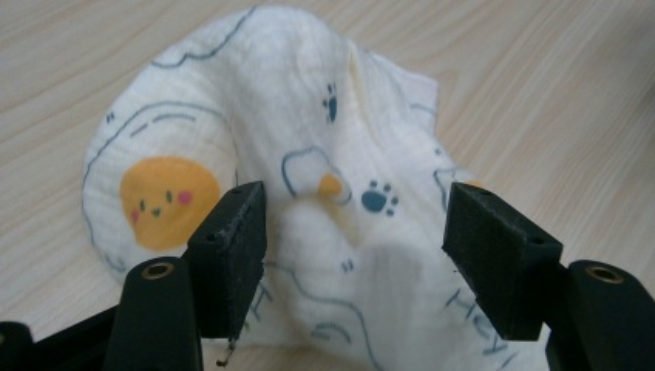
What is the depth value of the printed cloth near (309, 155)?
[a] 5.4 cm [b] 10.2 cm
[b] 10.2 cm
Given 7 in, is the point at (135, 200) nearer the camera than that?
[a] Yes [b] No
[a] Yes
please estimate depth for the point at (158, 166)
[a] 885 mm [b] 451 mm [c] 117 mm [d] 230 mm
[c] 117 mm
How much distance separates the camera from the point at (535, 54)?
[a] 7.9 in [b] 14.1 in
[a] 7.9 in
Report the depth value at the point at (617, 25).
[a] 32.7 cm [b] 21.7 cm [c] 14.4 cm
[b] 21.7 cm
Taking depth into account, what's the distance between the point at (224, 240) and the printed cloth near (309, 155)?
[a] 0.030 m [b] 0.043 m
[b] 0.043 m
